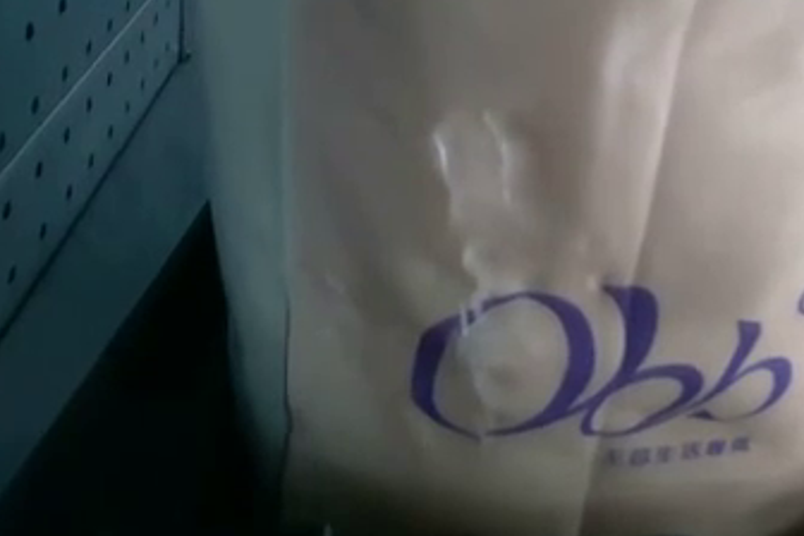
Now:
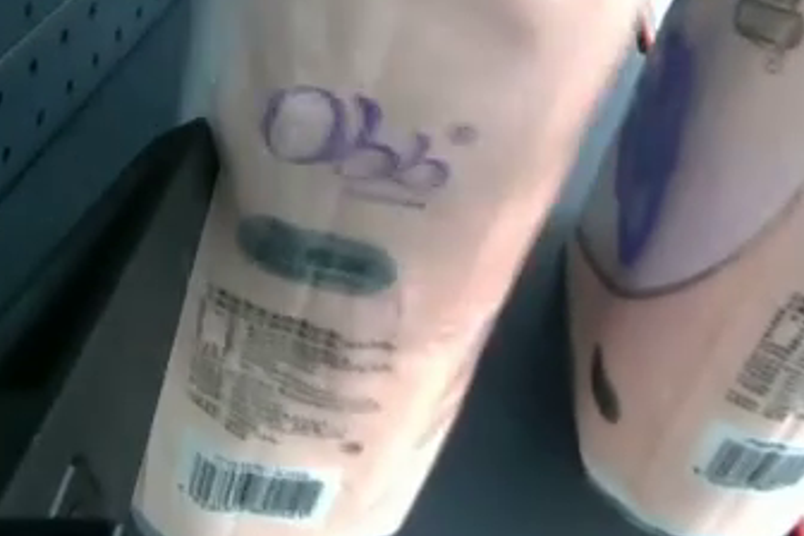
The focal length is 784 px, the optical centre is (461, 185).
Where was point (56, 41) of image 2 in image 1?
[30, 177]
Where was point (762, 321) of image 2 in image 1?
out of view
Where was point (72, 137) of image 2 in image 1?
[52, 292]
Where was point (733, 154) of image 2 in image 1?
out of view
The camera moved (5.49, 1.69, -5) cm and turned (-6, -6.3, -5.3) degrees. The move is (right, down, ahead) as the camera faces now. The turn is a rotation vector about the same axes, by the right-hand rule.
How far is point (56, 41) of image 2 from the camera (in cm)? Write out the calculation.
Match in image 1: (30, 177)
Lens distortion: small
Corrected for the turn = (30, 177) rotated by (6, 6.3, 5.3) degrees = (139, 63)
Shift in x = 139 - 56 = 83 px
Pixels from centre = 139 - 461 = -322 px
Depth = (focal length × move right - pixels from centre × move ahead) / shift = (784 × 5.49 - (-322) × (-5)) / 83 = (4304.16 - 1610) / 83 = 2694.16 / 83 = 32.5 cm
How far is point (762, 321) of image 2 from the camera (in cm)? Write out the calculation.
Match in image 1: out of view, so can't triangulate
Depth ≈ 18.8 cm
